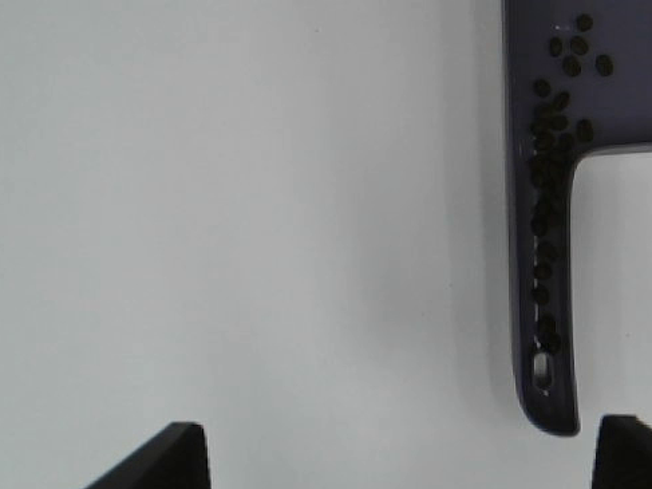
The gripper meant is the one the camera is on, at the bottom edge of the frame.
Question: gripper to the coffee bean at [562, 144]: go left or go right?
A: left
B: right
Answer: B

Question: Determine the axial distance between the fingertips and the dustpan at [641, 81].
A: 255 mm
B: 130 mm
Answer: A

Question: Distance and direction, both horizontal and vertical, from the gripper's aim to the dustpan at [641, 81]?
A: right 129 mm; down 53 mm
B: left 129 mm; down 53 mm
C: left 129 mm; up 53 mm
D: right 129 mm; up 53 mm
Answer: D

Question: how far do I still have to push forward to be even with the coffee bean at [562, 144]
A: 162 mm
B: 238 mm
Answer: B

